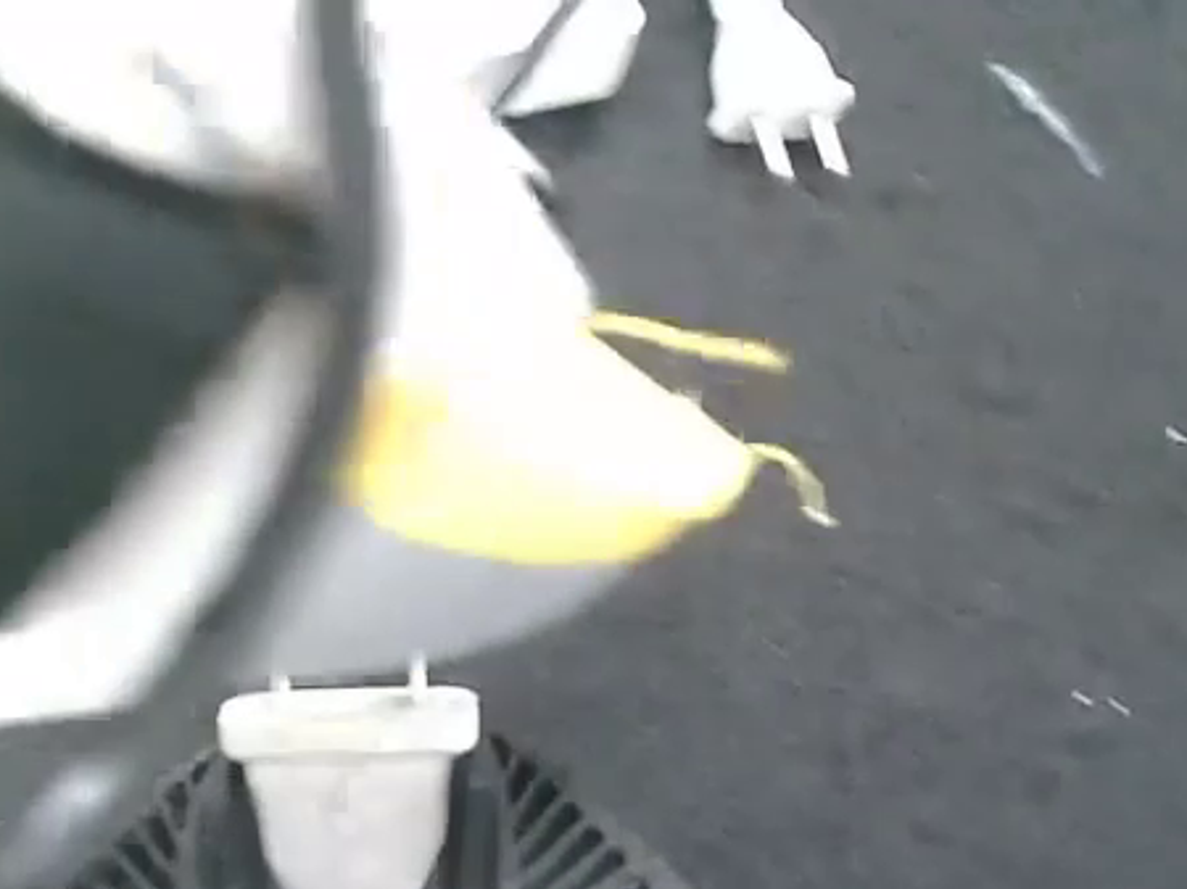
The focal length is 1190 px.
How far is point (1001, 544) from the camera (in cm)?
22.0
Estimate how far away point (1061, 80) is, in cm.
26.6
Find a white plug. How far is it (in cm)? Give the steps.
Location: (779, 93)
Opposite edges: (712, 86), (852, 92)
Apparent size = √((852 − 712)² + (92 − 86)²) = 140 px
Physical size ≈ 2.7 cm
Depth = focal length × physical size / apparent size = 1190 × 2.7 / 140 = 22.9 cm
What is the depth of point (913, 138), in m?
0.251
